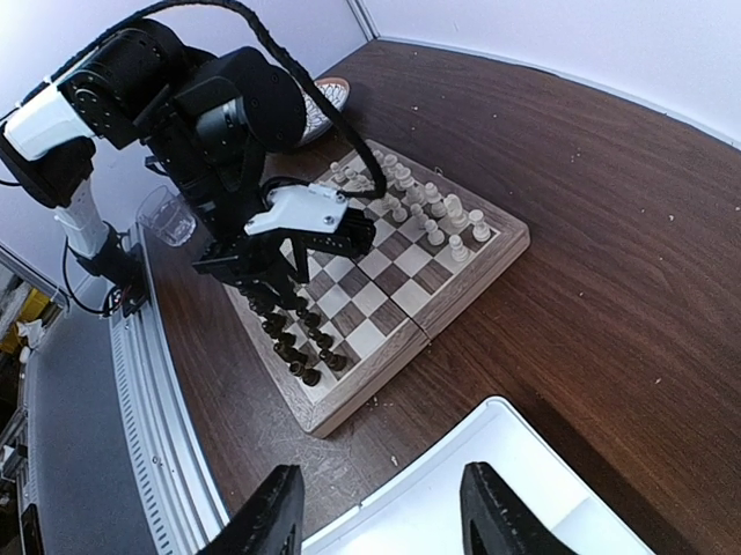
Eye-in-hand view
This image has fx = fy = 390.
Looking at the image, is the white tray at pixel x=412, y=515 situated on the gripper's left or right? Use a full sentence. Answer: To reach the white tray at pixel x=412, y=515, the hand has to go right.
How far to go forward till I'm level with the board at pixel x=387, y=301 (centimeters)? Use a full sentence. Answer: Ignoring sideways offset, the board at pixel x=387, y=301 is ahead of the fingertips along the approach axis by 27.2 cm.
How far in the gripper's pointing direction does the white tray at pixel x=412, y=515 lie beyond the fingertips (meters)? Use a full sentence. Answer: Along the gripper's pointing direction, the white tray at pixel x=412, y=515 lies ahead of the fingertips by 0.114 m.
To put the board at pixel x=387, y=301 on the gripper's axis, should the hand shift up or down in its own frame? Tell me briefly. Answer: Shift down.
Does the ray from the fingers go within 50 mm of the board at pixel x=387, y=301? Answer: No
